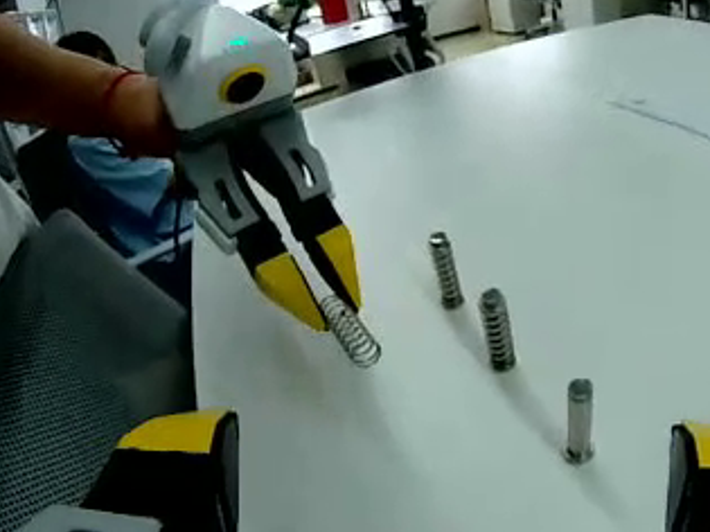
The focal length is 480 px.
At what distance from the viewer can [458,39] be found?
14.420 feet

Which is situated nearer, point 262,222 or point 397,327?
point 262,222

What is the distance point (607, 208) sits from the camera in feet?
1.238

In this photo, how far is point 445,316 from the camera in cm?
33.7

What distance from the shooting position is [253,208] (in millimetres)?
264

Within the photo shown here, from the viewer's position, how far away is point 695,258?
0.968ft

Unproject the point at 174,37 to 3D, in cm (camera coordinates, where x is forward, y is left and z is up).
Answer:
(21.5, 9.8, 11.3)

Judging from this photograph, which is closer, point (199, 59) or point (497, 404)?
point (199, 59)

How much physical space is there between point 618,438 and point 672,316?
4.03 inches

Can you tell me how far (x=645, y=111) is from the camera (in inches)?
20.09

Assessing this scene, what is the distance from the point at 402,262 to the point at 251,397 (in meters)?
0.170

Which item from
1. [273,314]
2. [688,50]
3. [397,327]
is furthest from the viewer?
[688,50]

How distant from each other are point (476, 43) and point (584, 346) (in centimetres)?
442.5

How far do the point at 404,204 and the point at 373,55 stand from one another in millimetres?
2331

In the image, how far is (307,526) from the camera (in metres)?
0.235

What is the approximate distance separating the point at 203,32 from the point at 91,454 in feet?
0.821

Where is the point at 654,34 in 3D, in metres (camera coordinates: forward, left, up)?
(0.799, -0.642, 0.494)

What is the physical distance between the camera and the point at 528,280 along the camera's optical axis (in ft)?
1.114

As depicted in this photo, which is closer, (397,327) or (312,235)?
(312,235)

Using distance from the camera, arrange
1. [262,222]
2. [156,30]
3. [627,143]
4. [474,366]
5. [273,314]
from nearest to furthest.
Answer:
1. [156,30]
2. [262,222]
3. [474,366]
4. [273,314]
5. [627,143]

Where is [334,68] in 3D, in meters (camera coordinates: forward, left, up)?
(2.951, 0.162, 1.279)

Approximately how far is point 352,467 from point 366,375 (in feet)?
0.233

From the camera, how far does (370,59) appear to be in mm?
2545
